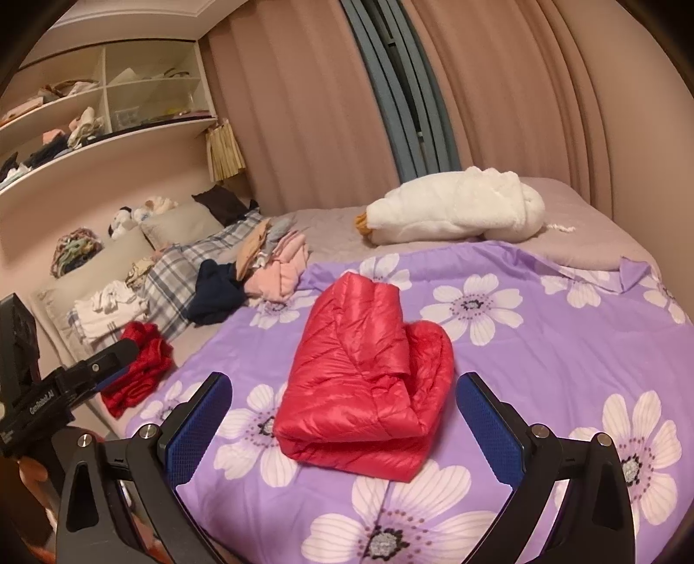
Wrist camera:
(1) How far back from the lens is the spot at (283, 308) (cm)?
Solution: 81.8
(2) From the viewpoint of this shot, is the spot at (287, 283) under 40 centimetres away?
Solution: Nope.
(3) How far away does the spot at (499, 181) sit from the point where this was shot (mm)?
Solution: 611
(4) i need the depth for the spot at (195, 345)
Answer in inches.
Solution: 30.7
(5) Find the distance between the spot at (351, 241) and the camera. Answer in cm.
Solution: 98.5
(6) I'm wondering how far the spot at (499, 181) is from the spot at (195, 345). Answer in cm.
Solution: 106.4
